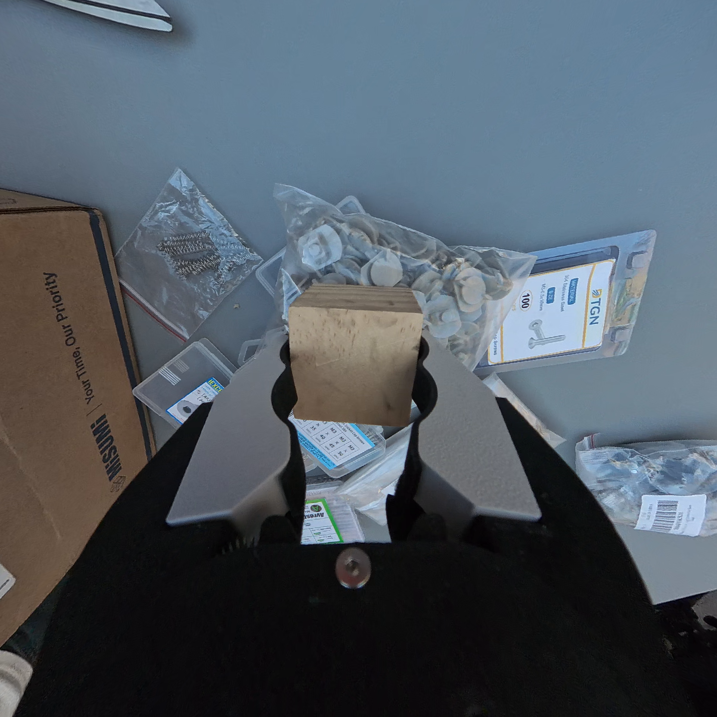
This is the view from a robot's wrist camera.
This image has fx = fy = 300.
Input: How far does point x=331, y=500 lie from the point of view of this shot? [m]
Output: 0.294 metres.
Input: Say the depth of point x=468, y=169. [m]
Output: 0.174 metres.
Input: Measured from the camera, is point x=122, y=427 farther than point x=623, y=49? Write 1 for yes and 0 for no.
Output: 1
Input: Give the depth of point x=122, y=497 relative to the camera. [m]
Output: 0.065 metres.
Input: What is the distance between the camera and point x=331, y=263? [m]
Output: 0.164 metres.
